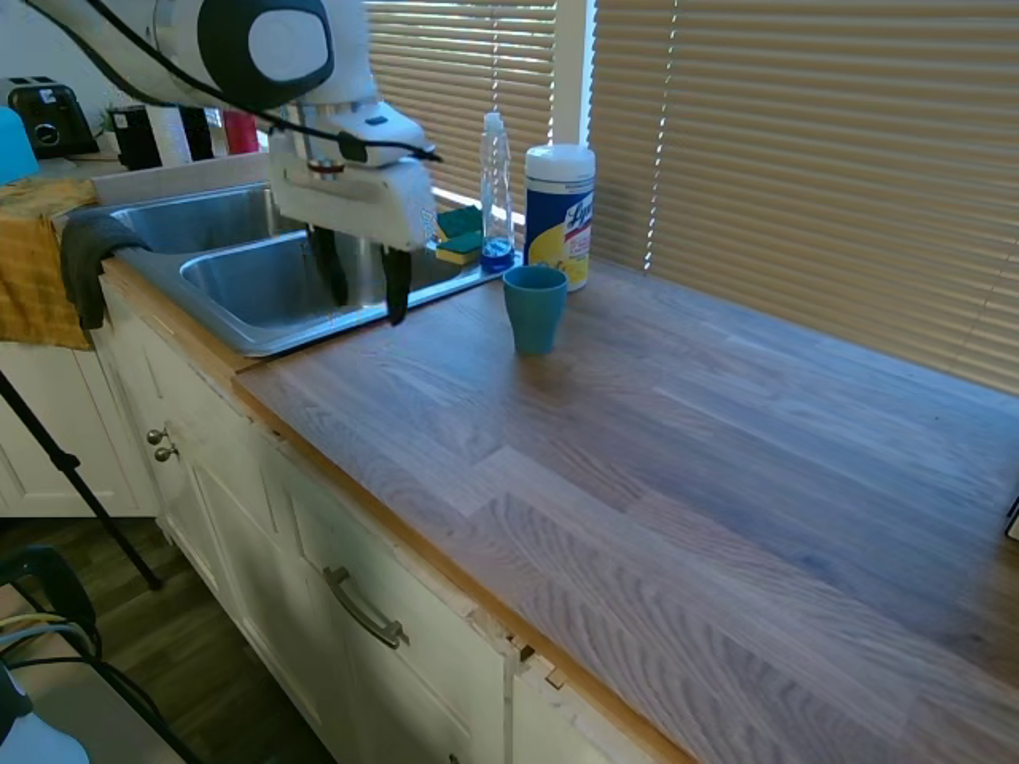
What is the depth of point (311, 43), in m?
0.466
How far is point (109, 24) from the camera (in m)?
0.461
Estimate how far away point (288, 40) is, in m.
0.451
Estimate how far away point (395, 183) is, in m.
0.538
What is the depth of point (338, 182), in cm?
59.2
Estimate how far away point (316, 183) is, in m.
0.612
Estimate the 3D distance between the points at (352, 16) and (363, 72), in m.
0.043
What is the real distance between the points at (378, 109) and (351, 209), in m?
0.093
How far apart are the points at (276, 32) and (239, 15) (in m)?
0.026
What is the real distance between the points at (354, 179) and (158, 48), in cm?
17.3
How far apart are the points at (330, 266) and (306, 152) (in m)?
0.145
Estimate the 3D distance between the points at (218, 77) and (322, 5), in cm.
9.7
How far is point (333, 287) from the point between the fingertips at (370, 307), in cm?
4.6
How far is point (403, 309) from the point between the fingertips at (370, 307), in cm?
5.0
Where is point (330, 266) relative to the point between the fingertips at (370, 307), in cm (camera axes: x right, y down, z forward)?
-4.0, -4.3, -1.2
